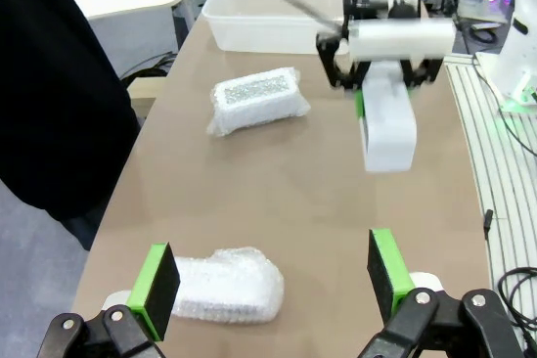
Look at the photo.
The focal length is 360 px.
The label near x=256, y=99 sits 0.588 meters from the camera.
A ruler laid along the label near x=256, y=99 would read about 0.150 meters.
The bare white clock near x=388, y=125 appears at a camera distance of 0.325 meters.
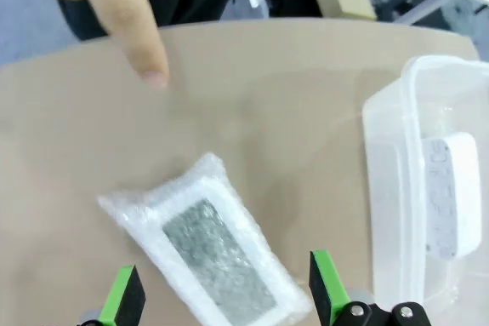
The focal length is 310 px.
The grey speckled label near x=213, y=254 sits 0.221 meters from the camera.
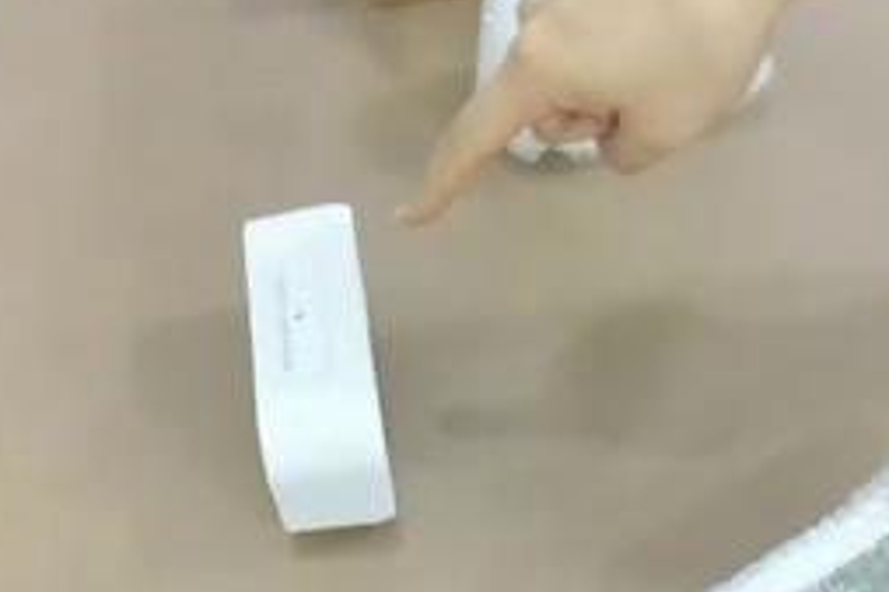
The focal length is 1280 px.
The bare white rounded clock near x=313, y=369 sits 0.500 meters from the camera.
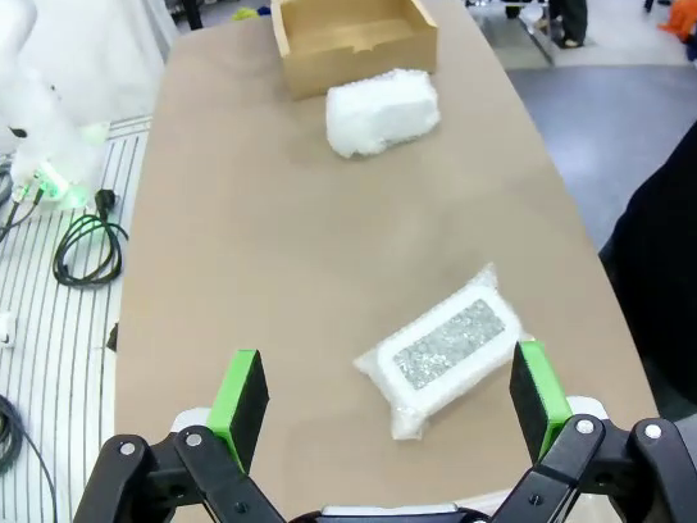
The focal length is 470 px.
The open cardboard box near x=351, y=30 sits 0.817 meters from the camera.
